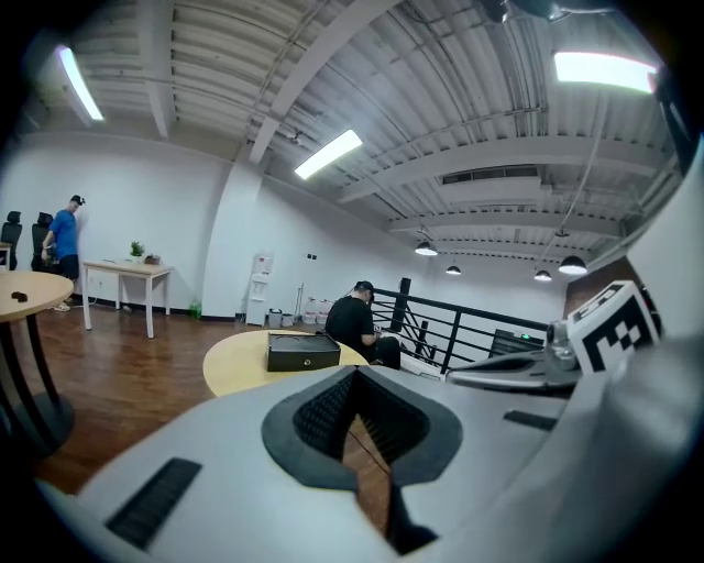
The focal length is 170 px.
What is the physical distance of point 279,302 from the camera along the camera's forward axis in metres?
2.94

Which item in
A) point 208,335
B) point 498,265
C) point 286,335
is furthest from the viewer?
point 498,265

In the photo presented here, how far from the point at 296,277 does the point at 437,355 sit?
179.15 inches

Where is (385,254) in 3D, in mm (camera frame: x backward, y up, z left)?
(-4610, 799, -883)

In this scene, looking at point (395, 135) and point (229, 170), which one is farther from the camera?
point (229, 170)

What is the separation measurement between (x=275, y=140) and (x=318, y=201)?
4.633ft

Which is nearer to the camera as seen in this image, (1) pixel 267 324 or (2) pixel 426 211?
(1) pixel 267 324

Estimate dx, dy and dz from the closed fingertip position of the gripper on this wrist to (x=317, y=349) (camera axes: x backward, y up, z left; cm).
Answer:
(-42.5, -17.2, 13.3)

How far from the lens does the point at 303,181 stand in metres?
2.86

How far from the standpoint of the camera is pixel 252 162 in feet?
6.91

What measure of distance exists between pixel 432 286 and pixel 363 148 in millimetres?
5046

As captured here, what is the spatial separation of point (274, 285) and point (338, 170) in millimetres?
2388

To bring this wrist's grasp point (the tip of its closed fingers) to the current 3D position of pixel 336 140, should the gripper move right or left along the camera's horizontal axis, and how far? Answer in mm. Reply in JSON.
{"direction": "left", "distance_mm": 195}

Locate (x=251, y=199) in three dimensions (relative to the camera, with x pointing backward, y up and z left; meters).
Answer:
(-2.248, 1.333, 1.644)

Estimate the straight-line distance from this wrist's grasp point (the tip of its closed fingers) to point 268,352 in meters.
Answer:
0.45

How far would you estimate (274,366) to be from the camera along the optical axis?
1.465 ft

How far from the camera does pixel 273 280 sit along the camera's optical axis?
2824mm

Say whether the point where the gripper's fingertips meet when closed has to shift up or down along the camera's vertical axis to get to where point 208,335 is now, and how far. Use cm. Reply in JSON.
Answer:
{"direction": "down", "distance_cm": 62.7}

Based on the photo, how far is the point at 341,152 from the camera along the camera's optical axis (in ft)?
5.01

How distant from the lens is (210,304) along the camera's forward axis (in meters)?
2.06

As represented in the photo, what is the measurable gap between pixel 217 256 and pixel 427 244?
12.510ft

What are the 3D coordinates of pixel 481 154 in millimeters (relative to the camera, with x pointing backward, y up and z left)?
(-1354, 1490, -1470)

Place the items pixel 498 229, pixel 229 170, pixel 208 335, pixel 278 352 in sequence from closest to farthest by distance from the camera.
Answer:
pixel 278 352
pixel 208 335
pixel 229 170
pixel 498 229

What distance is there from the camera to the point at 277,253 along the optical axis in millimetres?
2823

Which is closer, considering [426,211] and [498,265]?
[426,211]

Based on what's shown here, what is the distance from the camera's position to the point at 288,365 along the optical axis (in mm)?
465

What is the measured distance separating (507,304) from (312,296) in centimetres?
570.3
